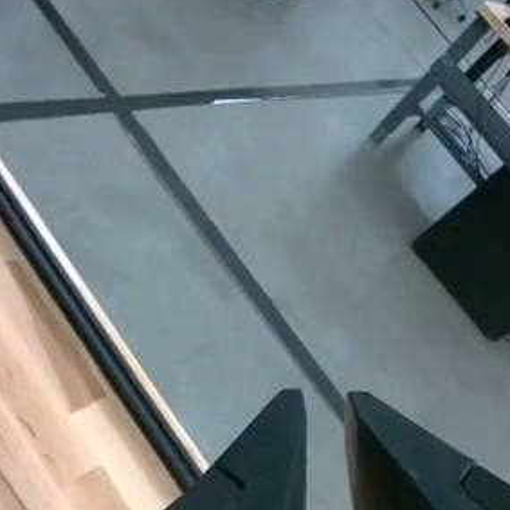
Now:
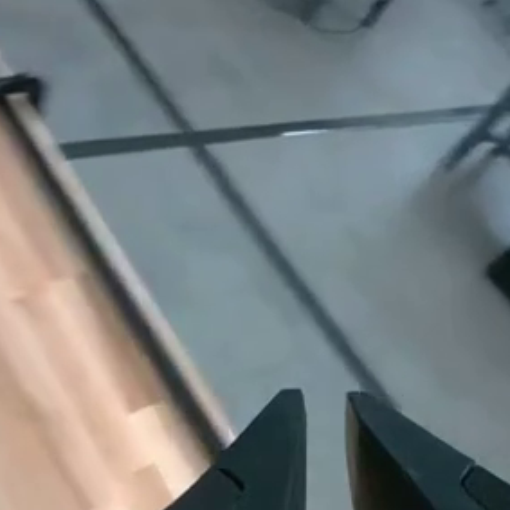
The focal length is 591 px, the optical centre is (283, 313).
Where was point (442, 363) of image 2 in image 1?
[373, 336]
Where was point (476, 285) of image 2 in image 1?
[403, 258]
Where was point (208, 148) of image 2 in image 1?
[134, 115]
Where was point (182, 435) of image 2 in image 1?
[130, 431]
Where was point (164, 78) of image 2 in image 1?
[84, 37]
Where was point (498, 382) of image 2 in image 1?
[425, 354]
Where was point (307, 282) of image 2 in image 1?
[239, 256]
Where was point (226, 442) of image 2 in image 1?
[177, 439]
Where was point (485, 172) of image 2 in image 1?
[411, 145]
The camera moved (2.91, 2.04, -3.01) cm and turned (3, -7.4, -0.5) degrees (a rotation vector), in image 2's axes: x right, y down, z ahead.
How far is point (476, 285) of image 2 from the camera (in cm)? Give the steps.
In image 1: (403, 258)
Lens distortion: small
Corrected for the turn = (403, 258) rotated by (-3, 7.4, 0.5) degrees = (485, 289)
Parallax in x = 485 - 476 = 9 px, too small to triangulate
Estimated depth ≈ 260.4 cm
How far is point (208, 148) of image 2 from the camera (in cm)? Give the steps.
In image 1: (134, 115)
Lens distortion: small
Corrected for the turn = (134, 115) rotated by (-3, 7.4, 0.5) degrees = (216, 152)
Parallax in x = 216 - 208 = 8 px, too small to triangulate
Estimated depth ≈ 226.1 cm
